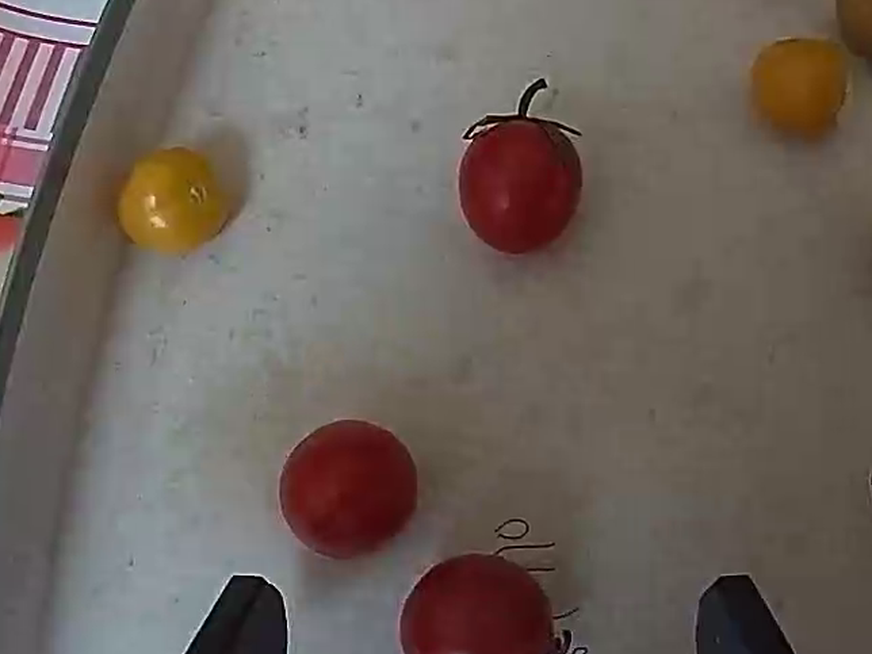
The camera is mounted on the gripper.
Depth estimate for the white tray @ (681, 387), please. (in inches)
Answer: Around 5.8 inches.
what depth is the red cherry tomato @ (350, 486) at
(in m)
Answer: Its depth is about 0.122 meters.
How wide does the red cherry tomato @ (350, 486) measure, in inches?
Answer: Approximately 0.8 inches.
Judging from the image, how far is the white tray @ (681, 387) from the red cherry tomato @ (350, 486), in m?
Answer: Roughly 0.063 meters in a straight line.
